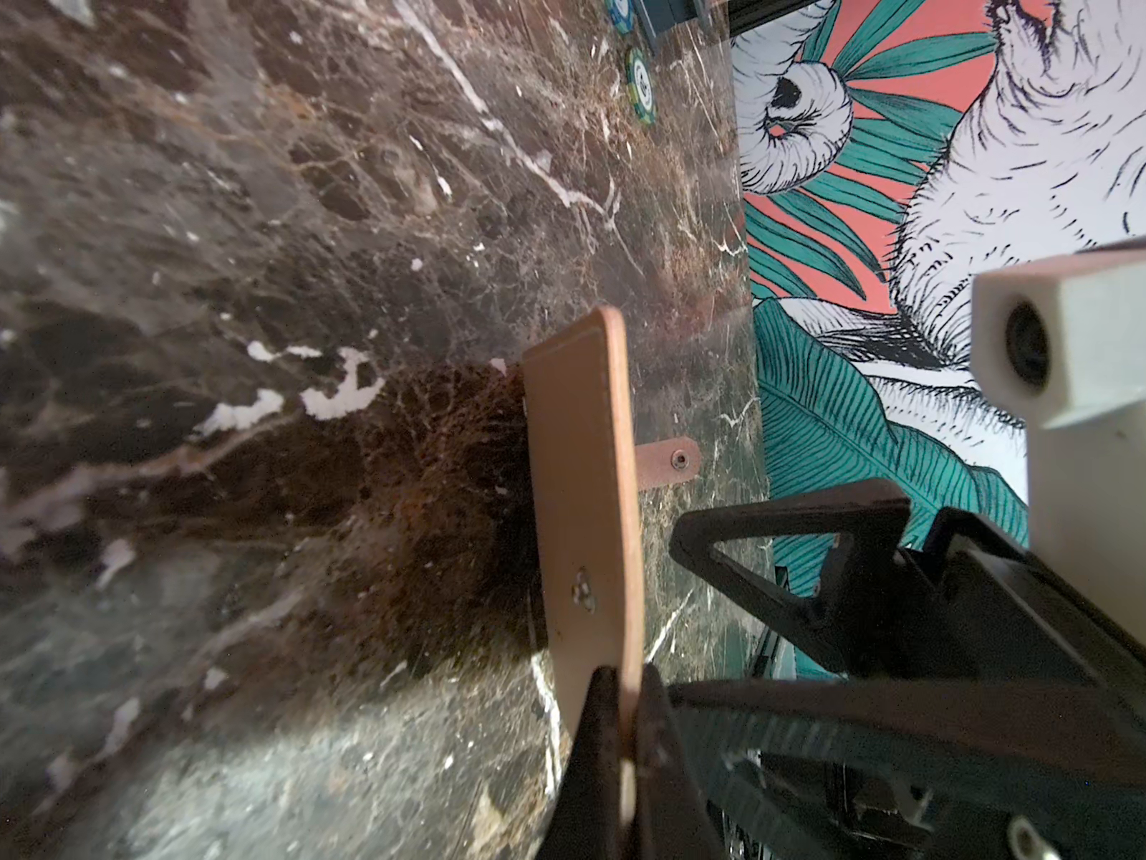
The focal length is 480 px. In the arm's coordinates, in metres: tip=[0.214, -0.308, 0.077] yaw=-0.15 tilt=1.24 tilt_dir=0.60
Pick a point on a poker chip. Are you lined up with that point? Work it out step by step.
Poker chip: at (640, 82)
Spot straight below the gripper: (389, 662)
Offset right in the image ≈ 0.139 m
Offset up in the image ≈ 0.291 m
Image right, in the arm's axes = (cos(yaw), sin(yaw)) = (cos(-0.15), sin(-0.15)) = (0.989, -0.149)
Image up, in the arm's axes = (-sin(yaw), cos(yaw)) = (0.149, 0.989)
Move = offset right * image right + offset up * image up = 0.139 * (0.989, -0.149) + 0.291 * (0.149, 0.989) = (0.181, 0.267) m
New position = tip + move = (0.214, -0.308) + (0.181, 0.267) = (0.395, -0.041) m
Distance to move = sqrt(0.181^2 + 0.267^2) = 0.323 m
Lined up (within 0.02 m)? 0.323 >= 0.02, so no
